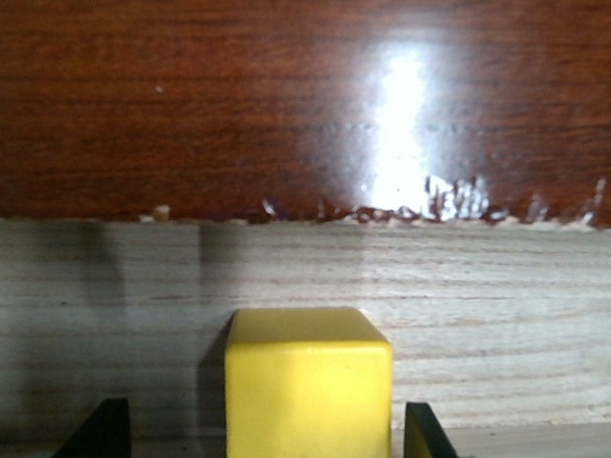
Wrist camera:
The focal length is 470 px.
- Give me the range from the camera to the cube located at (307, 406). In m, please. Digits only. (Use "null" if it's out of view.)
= 0.136
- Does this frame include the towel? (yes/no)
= no
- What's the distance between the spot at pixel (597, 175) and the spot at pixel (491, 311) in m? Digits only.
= 0.103
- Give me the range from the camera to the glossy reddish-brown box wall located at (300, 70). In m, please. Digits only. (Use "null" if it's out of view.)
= 0.093
